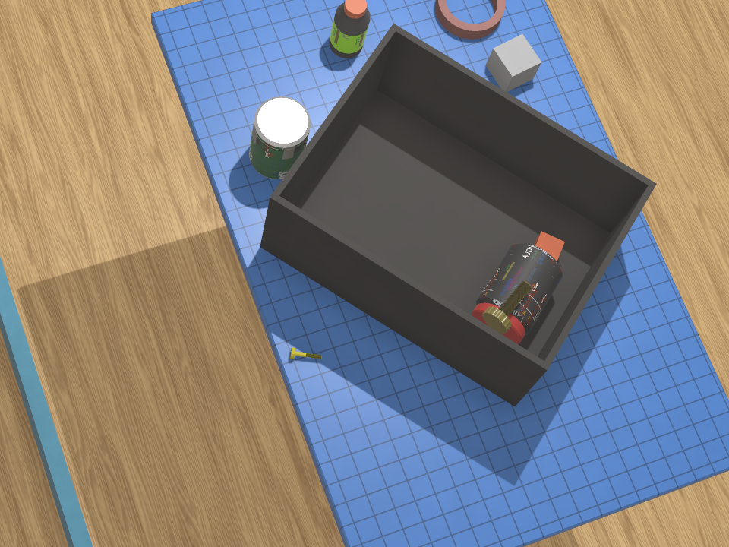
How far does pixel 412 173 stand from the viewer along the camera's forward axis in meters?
2.06

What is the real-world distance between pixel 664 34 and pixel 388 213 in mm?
1237

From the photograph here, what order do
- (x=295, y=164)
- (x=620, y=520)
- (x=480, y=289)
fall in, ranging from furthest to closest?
(x=620, y=520) > (x=480, y=289) > (x=295, y=164)

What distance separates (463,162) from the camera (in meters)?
2.07

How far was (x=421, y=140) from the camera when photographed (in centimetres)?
207.7

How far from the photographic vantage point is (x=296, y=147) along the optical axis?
1.94 meters

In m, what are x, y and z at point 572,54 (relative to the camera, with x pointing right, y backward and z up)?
(0.420, -2.999, 0.442)

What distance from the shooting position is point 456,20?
212.7 centimetres

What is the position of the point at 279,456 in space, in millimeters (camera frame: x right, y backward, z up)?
(-150, -2631, -324)

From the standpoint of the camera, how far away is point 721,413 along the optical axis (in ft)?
6.56

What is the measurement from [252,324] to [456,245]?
767mm

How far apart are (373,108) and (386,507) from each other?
22.16 inches

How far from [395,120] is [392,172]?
0.08 metres

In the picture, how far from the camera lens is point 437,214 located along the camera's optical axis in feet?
6.70

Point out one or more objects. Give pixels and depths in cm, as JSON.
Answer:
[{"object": "can", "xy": [278, 136], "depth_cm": 193.1}, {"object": "bolt", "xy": [507, 307], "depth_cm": 190.5}]

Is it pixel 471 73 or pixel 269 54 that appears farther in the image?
pixel 269 54

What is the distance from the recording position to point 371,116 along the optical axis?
6.821 feet
